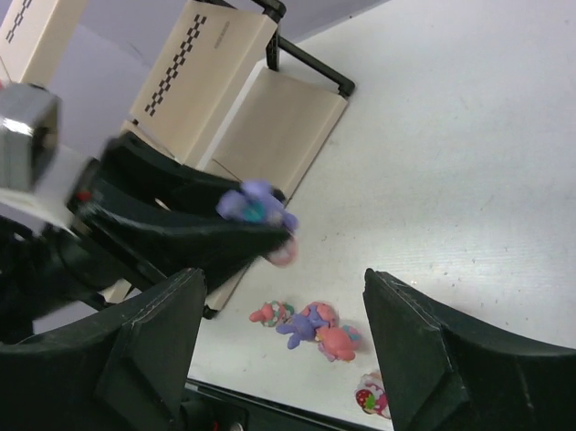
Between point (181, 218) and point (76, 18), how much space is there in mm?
279

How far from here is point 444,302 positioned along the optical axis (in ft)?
1.525

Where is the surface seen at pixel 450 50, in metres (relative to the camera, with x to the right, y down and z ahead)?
(0.251, -0.255, 0.549)

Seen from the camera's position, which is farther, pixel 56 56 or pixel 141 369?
pixel 56 56

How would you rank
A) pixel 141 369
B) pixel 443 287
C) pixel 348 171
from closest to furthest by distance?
pixel 141 369, pixel 443 287, pixel 348 171

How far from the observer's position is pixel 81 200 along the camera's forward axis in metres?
0.195

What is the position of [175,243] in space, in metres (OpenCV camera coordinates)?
(-0.067, 0.017, 0.215)

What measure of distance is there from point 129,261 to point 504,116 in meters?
0.493

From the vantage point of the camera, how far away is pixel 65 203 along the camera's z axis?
0.666 ft

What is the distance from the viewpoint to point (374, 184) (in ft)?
1.867

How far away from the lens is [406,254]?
0.510 meters

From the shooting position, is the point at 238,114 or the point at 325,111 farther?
the point at 238,114

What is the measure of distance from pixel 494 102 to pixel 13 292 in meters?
0.572

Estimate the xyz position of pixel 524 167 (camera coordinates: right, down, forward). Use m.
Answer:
(0.296, -0.061, 0.448)

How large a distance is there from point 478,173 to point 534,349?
18.71 inches

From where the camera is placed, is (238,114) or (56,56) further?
(238,114)

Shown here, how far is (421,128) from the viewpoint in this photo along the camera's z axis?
54.5 centimetres

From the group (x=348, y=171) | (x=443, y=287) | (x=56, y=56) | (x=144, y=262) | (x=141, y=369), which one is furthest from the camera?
(x=348, y=171)

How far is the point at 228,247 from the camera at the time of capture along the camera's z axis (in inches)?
8.99

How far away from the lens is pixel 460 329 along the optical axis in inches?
3.07

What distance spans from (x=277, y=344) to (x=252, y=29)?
48.4cm

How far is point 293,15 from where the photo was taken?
72.8 cm

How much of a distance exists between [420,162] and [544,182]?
0.157m
